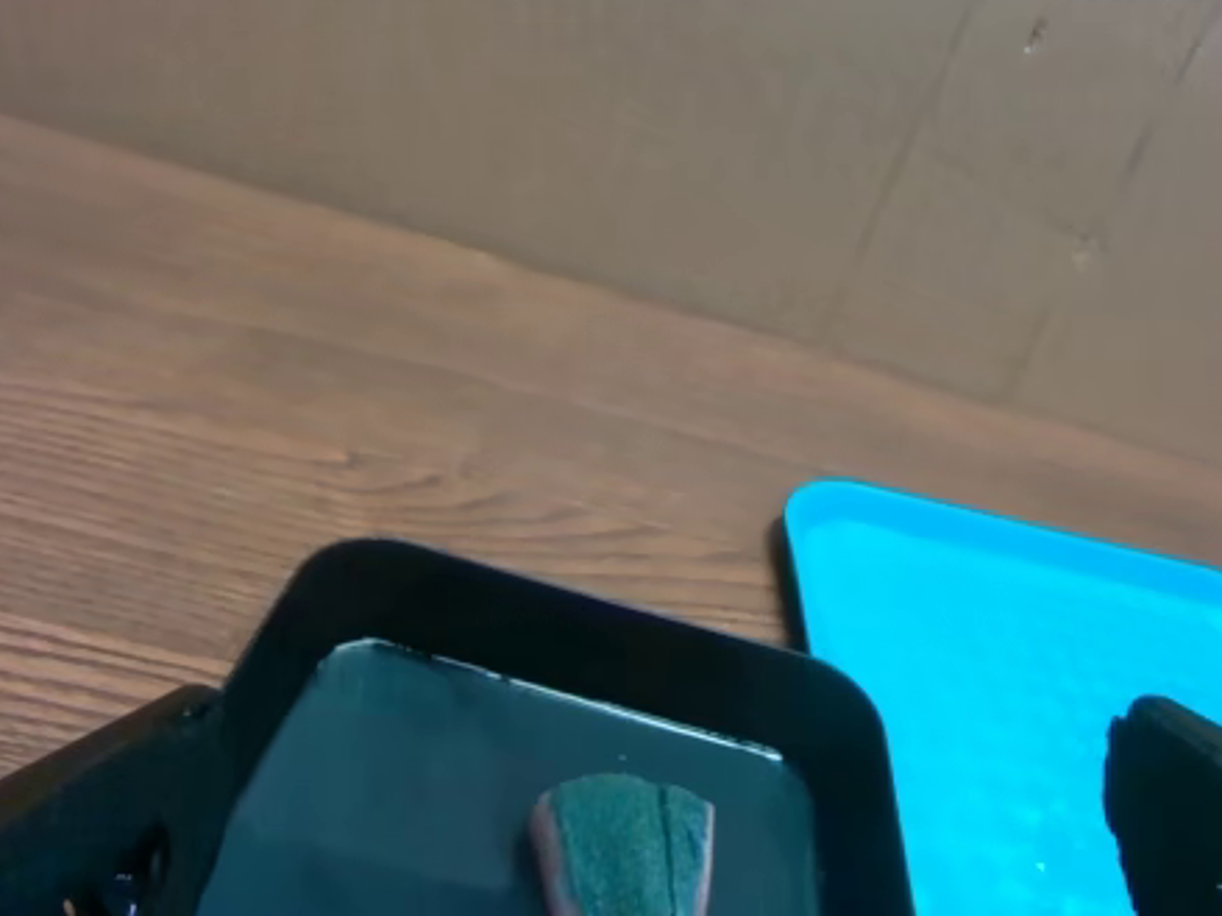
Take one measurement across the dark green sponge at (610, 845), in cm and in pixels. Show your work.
Actual size ~ 4.7 cm
Edges: (535, 845), (711, 845)
Size in pixels = 711 - 535 = 176 px
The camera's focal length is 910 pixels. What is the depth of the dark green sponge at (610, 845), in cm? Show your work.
Distance from the camera = focal length * actual size / size in pixels = 910 * 4.7 / 176 = 24.3 cm
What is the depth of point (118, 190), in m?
0.519
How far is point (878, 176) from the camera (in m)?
0.589
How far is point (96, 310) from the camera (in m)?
0.415
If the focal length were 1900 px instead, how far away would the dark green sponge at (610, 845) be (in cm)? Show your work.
Distance from the camera = focal length * actual size / size in pixels = 1900 * 4.7 / 176 = 50.7 cm
